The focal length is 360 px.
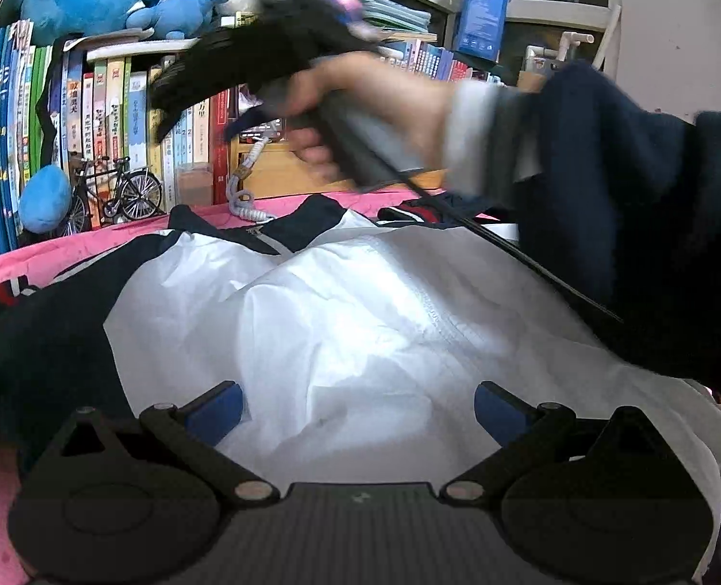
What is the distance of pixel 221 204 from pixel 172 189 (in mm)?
79

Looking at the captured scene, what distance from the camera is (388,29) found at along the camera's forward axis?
55.5 centimetres

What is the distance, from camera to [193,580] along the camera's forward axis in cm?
3.5

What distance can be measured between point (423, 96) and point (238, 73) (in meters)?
0.115

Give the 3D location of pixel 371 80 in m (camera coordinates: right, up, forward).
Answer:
(0.006, 0.116, 0.172)

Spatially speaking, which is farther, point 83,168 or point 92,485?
point 83,168

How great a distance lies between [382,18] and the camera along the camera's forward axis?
1.783ft

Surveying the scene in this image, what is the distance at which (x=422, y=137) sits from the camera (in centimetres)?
18.3

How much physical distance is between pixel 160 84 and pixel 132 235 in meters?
0.229

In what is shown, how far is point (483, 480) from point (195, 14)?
55.4cm

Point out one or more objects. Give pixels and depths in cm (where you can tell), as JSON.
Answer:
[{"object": "model bicycle", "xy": [121, 193], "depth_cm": 38.3}, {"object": "blue plush toy", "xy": [44, 199]}, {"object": "grey cuff", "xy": [468, 140]}, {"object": "pink bedsheet", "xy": [30, 261]}, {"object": "jacket", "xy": [362, 314]}]

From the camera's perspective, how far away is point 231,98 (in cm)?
42.1

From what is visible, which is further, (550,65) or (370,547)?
(550,65)

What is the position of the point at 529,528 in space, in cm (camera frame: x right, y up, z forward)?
(2.7, -3.8, 4.5)

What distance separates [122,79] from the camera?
32.1 centimetres

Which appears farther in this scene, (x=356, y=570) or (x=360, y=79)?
(x=360, y=79)

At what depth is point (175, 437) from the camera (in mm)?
74

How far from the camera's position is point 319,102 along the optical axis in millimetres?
184
